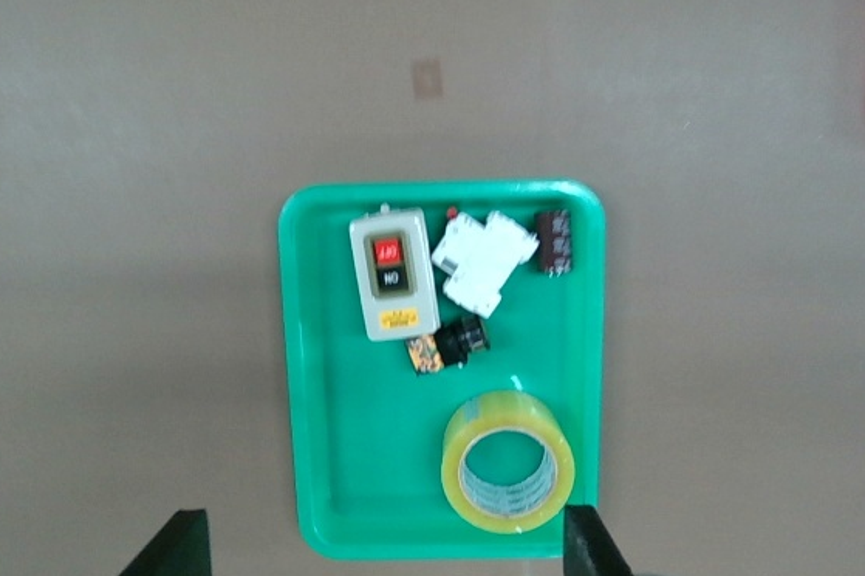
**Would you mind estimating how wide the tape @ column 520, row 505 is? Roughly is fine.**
Approximately 11 cm

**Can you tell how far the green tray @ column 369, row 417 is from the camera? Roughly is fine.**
Approximately 54 cm

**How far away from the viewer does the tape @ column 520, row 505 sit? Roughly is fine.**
Approximately 51 cm

